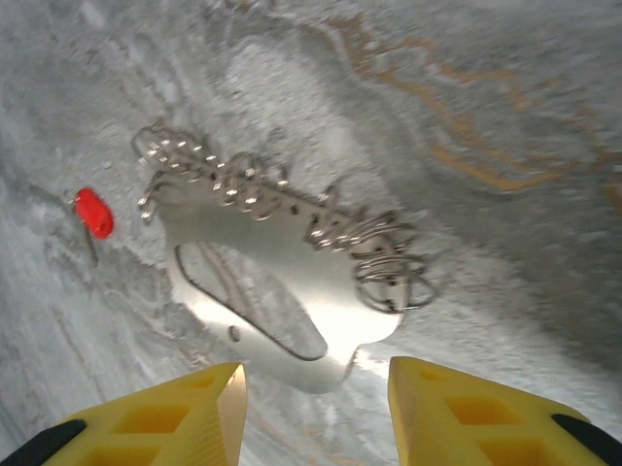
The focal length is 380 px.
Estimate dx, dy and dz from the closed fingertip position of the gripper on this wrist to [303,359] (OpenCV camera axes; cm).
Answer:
(-0.5, 1.6, 6.2)

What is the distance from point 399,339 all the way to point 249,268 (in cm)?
7.4

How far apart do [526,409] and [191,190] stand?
0.543ft

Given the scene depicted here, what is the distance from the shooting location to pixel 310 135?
13.8cm

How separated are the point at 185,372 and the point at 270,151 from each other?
0.466ft

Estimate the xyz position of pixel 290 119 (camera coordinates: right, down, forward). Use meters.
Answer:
(-0.008, -0.043, 0.143)

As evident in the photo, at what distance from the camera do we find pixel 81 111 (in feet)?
0.85

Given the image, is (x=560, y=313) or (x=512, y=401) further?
(x=560, y=313)

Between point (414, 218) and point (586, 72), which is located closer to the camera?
point (586, 72)

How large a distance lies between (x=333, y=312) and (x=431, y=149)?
6.8 cm

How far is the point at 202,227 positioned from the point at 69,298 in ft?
0.70

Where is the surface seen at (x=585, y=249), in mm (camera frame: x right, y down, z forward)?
(66, 4, 91)

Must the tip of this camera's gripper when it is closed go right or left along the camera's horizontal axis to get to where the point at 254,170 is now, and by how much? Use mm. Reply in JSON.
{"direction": "left", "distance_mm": 25}

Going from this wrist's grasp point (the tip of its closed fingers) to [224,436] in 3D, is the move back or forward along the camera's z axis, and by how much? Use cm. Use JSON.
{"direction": "back", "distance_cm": 1.9}

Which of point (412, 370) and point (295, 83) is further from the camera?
point (295, 83)

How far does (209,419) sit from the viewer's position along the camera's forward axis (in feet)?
0.22

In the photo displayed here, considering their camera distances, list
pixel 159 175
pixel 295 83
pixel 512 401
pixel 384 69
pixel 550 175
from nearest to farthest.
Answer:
pixel 512 401, pixel 550 175, pixel 384 69, pixel 295 83, pixel 159 175

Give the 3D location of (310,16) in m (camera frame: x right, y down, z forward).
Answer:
(-0.001, -0.076, 0.131)

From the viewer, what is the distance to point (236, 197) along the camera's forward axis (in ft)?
0.55

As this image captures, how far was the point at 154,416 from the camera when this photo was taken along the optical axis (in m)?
0.07

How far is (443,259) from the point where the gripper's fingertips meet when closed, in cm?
5.1

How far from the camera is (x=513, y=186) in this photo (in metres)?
0.10

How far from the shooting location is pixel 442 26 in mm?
105

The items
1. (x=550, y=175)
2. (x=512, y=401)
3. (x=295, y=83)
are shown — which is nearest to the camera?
(x=512, y=401)

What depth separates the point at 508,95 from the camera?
0.10 meters

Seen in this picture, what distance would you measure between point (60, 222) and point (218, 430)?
309 millimetres

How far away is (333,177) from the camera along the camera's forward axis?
0.441 ft
